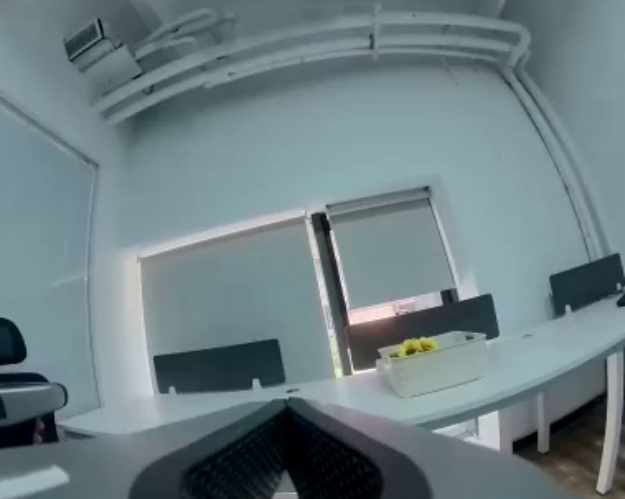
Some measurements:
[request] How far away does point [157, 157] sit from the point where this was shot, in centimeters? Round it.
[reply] Point [157, 157] sits about 167 centimeters away.
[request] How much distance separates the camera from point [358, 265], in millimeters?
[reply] About 1516 millimeters from the camera.
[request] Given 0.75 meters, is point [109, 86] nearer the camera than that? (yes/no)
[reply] No
